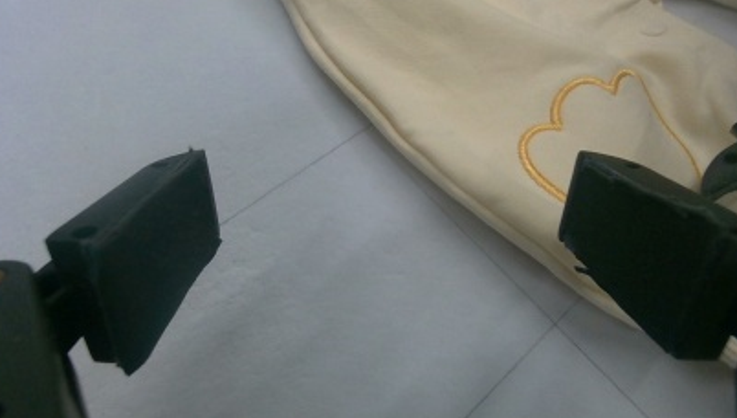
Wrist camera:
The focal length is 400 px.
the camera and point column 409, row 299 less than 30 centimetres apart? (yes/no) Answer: Yes
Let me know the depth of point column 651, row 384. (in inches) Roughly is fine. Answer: Around 5 inches
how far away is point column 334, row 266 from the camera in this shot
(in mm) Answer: Around 129 millimetres
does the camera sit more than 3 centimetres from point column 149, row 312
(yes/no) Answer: Yes
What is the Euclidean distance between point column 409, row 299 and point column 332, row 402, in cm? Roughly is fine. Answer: Around 4 centimetres
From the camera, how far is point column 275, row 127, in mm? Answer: Around 151 millimetres
